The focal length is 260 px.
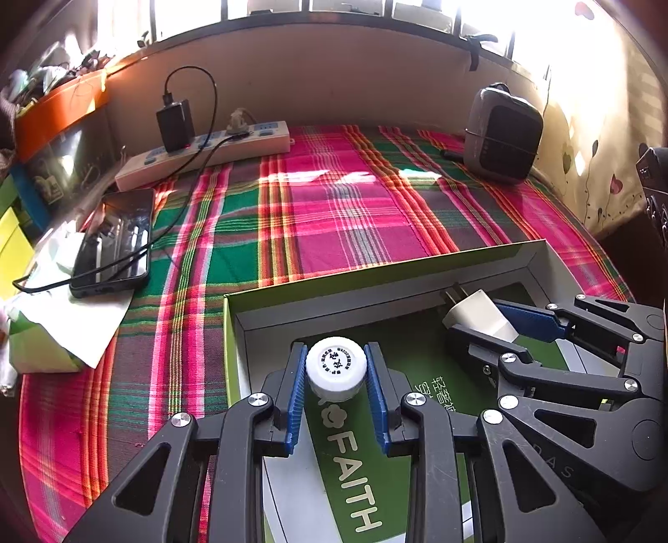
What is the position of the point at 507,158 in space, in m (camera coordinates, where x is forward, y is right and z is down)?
(0.259, 0.236, -0.169)

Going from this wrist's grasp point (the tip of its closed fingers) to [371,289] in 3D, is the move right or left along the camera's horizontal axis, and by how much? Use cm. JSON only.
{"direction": "right", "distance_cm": 2.1}

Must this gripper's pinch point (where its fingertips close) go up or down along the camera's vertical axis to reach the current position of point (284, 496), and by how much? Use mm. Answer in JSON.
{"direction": "down", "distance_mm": 62}

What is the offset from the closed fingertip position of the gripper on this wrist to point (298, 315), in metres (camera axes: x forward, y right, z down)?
(0.009, -0.019, -0.017)

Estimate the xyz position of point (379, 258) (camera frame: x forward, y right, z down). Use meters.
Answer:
(0.182, 0.033, -0.018)

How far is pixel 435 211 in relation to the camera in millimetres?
226

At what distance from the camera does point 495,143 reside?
0.815ft

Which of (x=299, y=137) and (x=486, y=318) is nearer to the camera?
(x=486, y=318)

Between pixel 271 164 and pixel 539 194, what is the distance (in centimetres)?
40.8

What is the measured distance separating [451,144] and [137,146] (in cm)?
59.0

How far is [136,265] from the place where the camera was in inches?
6.06

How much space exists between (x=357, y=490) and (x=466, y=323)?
104 millimetres

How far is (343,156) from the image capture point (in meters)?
0.289

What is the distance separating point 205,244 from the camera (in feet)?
0.594

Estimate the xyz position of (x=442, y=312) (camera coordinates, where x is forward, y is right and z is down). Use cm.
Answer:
(15.3, 7.0, 1.8)

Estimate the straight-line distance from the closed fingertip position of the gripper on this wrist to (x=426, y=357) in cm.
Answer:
5.3

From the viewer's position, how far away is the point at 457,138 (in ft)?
1.304

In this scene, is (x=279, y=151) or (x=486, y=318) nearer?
(x=486, y=318)

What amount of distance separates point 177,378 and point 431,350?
5.78 inches

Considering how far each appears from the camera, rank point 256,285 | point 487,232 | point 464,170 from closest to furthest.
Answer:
point 256,285 → point 487,232 → point 464,170

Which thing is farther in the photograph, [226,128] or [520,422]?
[226,128]

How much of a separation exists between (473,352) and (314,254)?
0.121 metres

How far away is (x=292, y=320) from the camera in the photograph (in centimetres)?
14.2

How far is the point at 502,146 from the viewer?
24.9cm

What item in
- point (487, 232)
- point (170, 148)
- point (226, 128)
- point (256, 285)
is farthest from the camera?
point (226, 128)

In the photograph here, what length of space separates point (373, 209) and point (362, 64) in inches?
12.67

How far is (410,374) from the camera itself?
12.8cm
